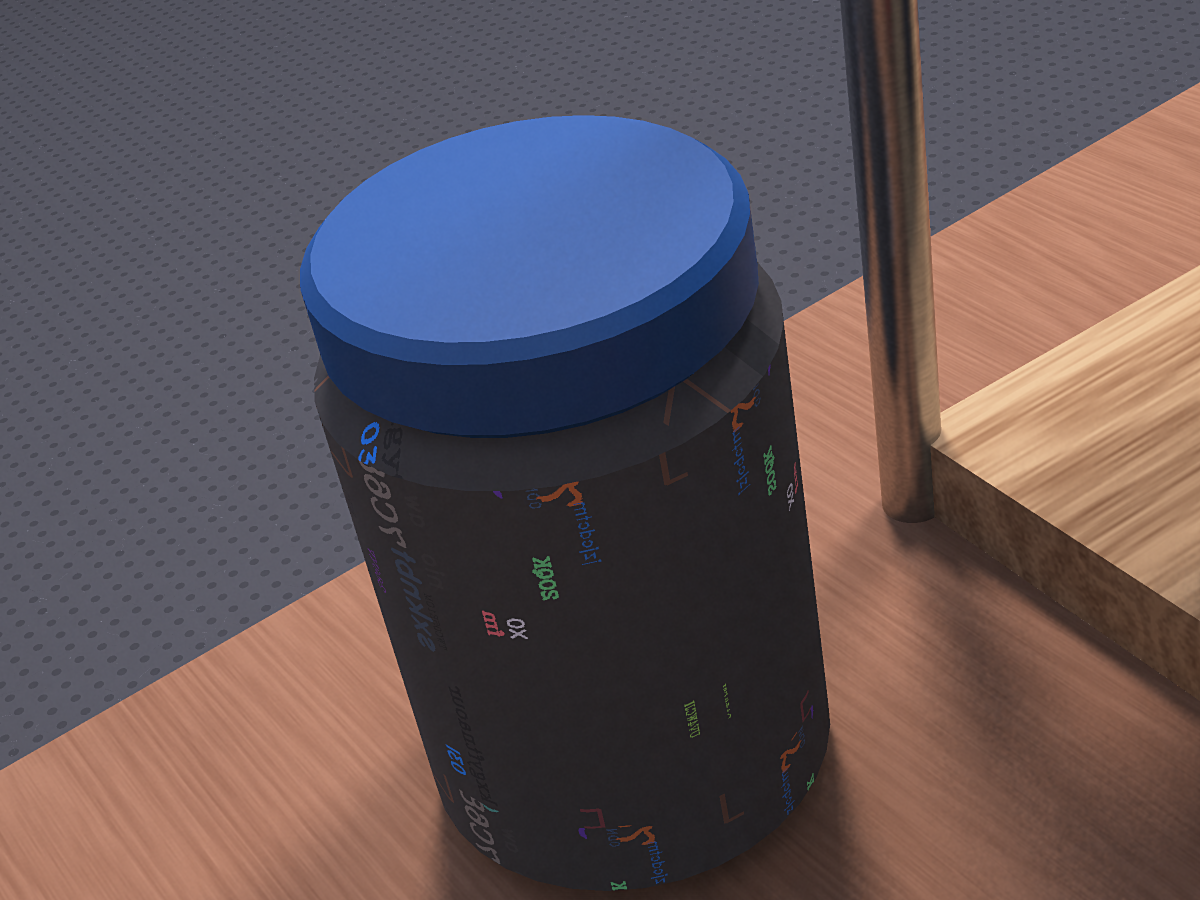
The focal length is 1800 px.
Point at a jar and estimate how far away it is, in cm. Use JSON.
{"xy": [578, 492], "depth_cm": 23.0}
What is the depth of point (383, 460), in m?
0.238
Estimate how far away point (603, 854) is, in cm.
27.3
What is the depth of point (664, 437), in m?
0.231
